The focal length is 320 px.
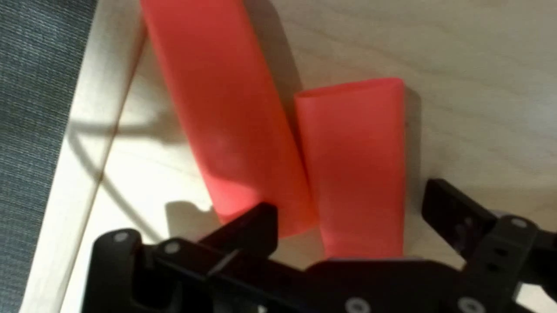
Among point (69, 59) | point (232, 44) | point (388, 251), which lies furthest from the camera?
point (69, 59)

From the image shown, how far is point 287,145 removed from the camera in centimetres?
13.0

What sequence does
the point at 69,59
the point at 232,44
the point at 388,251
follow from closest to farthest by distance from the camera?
the point at 232,44 → the point at 388,251 → the point at 69,59

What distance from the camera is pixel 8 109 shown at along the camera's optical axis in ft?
2.70

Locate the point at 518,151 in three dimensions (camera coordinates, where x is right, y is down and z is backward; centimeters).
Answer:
(11.1, -0.3, -14.9)

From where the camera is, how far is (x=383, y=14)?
0.13m

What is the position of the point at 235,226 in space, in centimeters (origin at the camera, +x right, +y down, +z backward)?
(-1.6, 2.5, -11.3)

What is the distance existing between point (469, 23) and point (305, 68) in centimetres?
6.8

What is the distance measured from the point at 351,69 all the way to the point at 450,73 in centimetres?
4.2

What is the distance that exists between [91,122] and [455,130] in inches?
6.31

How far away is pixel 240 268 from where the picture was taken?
0.09 meters

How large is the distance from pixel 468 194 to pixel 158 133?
15.0 centimetres

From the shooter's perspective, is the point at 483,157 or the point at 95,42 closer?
the point at 95,42

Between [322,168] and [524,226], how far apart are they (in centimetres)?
7.4

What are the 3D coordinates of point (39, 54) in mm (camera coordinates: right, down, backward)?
(-584, -252, -777)

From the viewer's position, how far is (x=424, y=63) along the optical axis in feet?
0.44

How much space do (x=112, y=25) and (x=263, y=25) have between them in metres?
0.06

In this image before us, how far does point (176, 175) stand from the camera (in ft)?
0.49

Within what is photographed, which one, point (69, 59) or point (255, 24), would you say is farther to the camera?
point (69, 59)

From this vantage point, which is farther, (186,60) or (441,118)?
(441,118)

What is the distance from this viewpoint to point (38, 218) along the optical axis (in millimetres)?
938

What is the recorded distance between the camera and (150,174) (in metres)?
0.15

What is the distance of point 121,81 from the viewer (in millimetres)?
132
